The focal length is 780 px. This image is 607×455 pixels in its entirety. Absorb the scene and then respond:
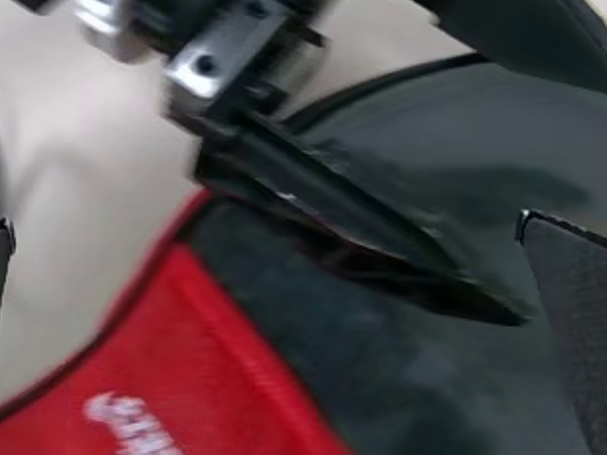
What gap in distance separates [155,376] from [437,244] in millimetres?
87

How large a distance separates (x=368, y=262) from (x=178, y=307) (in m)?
0.067

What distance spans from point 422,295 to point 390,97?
96mm

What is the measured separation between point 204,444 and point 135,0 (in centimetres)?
10.9

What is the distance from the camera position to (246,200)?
18.3cm

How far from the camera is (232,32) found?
16.7 cm

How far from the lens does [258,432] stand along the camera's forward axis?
19.8cm

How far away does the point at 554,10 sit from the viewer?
192 mm

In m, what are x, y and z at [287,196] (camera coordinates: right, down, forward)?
(-0.004, -0.007, 0.173)

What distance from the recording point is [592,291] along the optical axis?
0.095 meters

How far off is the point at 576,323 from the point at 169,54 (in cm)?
11.0

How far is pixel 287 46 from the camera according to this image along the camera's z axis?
0.174 m

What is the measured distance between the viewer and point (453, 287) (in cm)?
17.1

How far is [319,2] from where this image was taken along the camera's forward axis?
0.171 meters

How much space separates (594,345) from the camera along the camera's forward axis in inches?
3.74

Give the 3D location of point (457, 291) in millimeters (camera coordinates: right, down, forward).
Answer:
(32, 13, 171)

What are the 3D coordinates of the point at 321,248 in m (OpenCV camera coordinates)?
(0.004, 0.005, 0.183)
